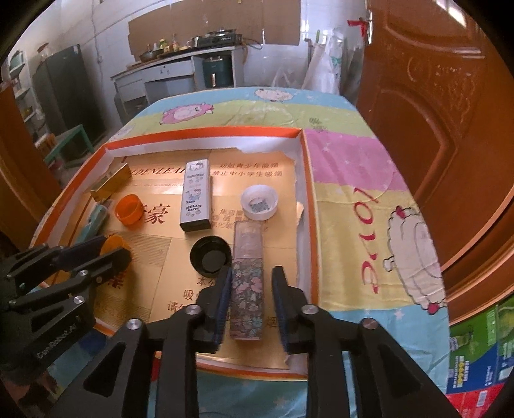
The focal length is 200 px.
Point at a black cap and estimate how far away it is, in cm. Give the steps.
Location: (209, 254)
Endpoints: (195, 269), (225, 241)
Apparent size = √((225 - 195)² + (269 - 241)²) = 41 px
True size ≈ 2.9 cm
Depth = focal length · true size / apparent size = 200 · 2.9 / 41 = 14.1 cm
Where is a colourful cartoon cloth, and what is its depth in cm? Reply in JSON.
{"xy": [381, 270], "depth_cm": 13.4}
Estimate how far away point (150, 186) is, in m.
0.197
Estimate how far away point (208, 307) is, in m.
0.080
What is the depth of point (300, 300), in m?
0.086
